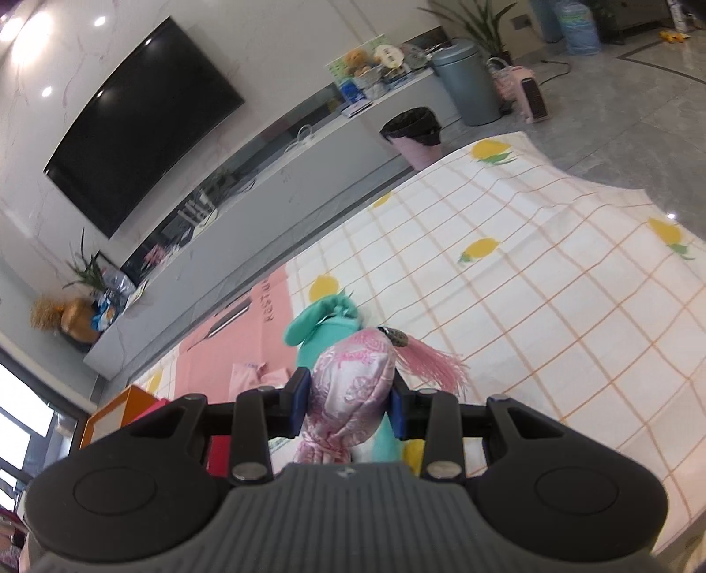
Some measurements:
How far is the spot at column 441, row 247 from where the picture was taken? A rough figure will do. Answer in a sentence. The distance from the camera to the spot at column 441, row 247 comes out to 39 cm.
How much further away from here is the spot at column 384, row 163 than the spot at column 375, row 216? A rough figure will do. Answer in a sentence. The spot at column 384, row 163 is more remote from the camera than the spot at column 375, row 216 by 110 cm.
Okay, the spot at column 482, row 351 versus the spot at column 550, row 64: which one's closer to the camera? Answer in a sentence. Out of the spot at column 482, row 351 and the spot at column 550, row 64, closest to the camera is the spot at column 482, row 351.
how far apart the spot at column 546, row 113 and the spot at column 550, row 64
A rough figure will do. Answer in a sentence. The spot at column 550, row 64 lies at a distance from the spot at column 546, row 113 of about 89 cm.
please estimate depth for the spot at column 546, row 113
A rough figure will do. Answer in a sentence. Seen from the camera, the spot at column 546, row 113 lies at a depth of 108 cm.
